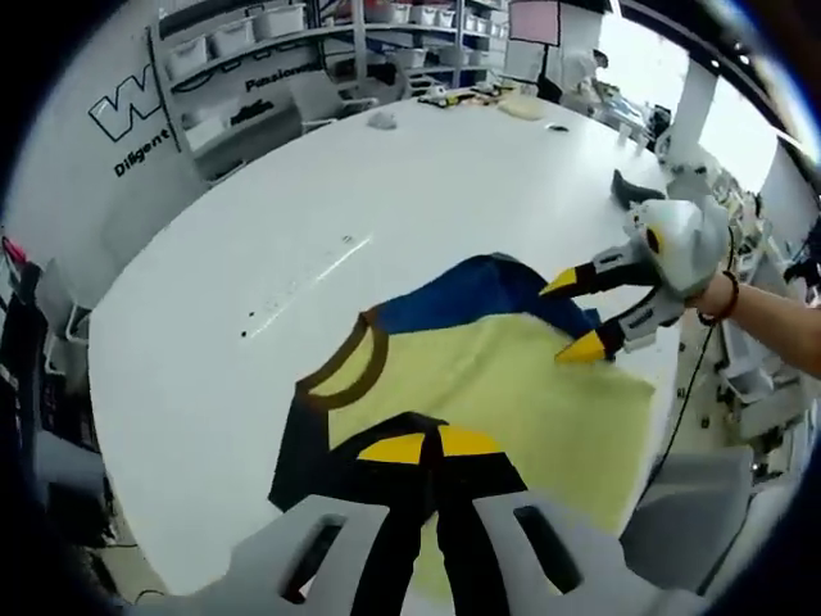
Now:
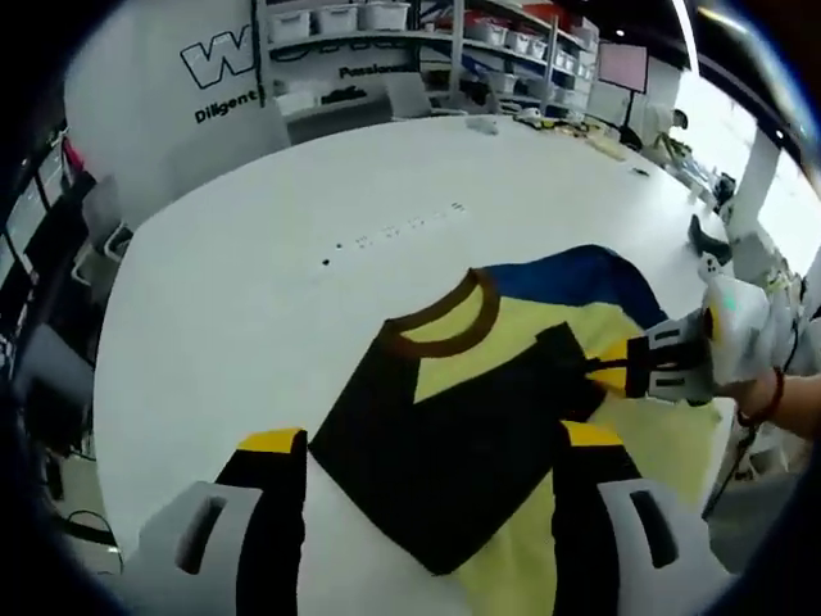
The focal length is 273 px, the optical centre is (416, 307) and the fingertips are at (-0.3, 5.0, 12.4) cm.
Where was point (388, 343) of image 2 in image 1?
[302, 402]
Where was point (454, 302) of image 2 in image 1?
[349, 350]
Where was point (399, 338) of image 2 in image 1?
[309, 396]
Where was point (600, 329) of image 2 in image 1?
[494, 341]
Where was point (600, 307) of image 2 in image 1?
[491, 319]
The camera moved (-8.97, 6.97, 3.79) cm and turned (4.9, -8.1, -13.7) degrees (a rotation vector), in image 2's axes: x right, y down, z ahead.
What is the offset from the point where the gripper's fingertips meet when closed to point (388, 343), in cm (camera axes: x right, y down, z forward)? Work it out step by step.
In image 1: (302, 402)
Lens distortion: too large to triangulate
Depth by eye ≈ 25.5 cm
Right of the camera = (x - centre x) * depth / focal length = (388 - 416) * 25.5 / 273 = -2.6 cm
Down from the camera = (y - centre y) * depth / focal length = (343 - 307) * 25.5 / 273 = 3.4 cm
Offset = (right, down, depth) - fingertips = (-2.6, 3.4, 25.5) - (-0.3, 5.0, 12.4) = (-2.3, -1.6, 13.1) cm
Between the fingers? no
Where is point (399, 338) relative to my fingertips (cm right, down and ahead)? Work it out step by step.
In image 1: (309, 396)
Lens distortion: too large to triangulate
Depth by eye ≈ 25.8 cm
Right of the camera = (x - centre x) * depth / focal length = (399 - 416) * 25.8 / 273 = -1.6 cm
Down from the camera = (y - centre y) * depth / focal length = (338 - 307) * 25.8 / 273 = 2.9 cm
Offset = (right, down, depth) - fingertips = (-1.6, 2.9, 25.8) - (-0.3, 5.0, 12.4) = (-1.3, -2.1, 13.4) cm
Between the fingers? no
